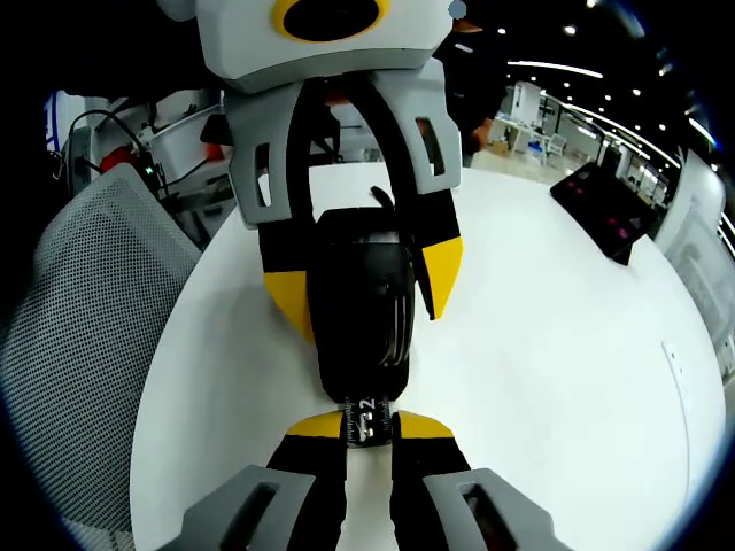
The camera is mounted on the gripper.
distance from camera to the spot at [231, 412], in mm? 125 mm
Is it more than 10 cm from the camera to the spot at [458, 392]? yes
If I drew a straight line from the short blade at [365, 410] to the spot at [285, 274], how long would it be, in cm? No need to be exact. 8 cm
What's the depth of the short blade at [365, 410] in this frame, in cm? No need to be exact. 12 cm
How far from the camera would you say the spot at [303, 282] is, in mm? 112 mm
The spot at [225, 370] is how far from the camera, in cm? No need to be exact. 15 cm
